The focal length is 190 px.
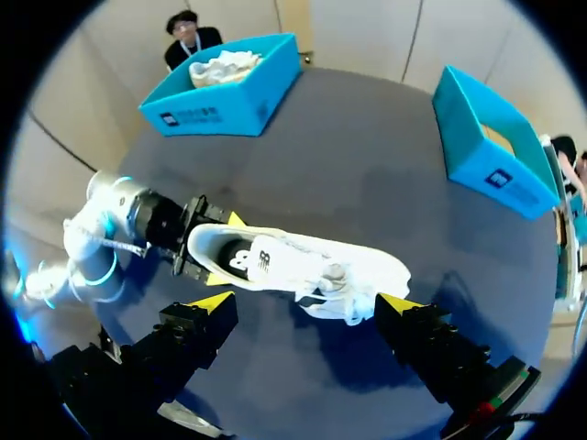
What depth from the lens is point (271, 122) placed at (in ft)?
1.269

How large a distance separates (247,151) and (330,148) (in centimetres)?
17.0

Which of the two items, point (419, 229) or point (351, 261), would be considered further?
point (419, 229)

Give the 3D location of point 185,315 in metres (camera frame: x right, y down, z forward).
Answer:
(-0.051, 0.038, 0.063)

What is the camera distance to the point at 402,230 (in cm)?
29.4

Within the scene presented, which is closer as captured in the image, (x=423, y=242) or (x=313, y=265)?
(x=313, y=265)

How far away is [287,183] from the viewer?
1.101ft

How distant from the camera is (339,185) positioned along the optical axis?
326 mm

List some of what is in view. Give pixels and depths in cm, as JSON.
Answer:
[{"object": "shoe", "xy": [293, 267], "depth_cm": 20.3}]

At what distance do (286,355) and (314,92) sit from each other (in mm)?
571

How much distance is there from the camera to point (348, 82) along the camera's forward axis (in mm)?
421

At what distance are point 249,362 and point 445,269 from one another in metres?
0.368

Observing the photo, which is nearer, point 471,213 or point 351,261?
point 351,261

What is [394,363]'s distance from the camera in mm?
231

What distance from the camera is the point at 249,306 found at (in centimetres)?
28.0

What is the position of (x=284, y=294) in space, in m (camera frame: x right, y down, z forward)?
(-0.032, 0.105, 0.279)

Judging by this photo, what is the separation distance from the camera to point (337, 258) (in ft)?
0.680

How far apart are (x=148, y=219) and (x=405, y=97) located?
0.619 meters
